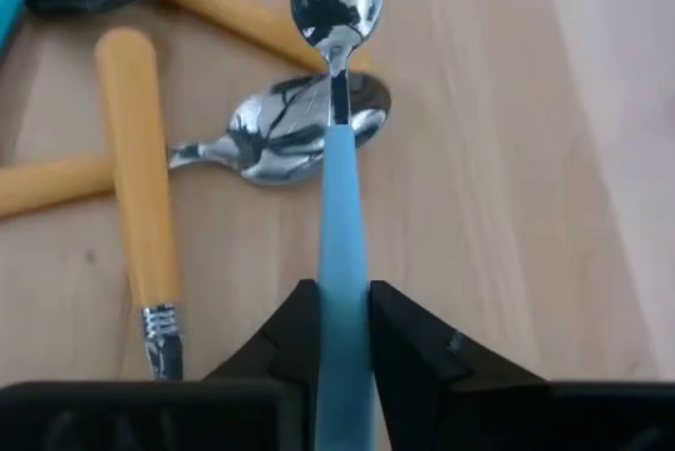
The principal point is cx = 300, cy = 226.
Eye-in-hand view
If the camera's axes are x right, y down, z forward, what are the coordinates of the orange handle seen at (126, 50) relative to the camera, in meters?
[-0.059, -0.059, 0.136]
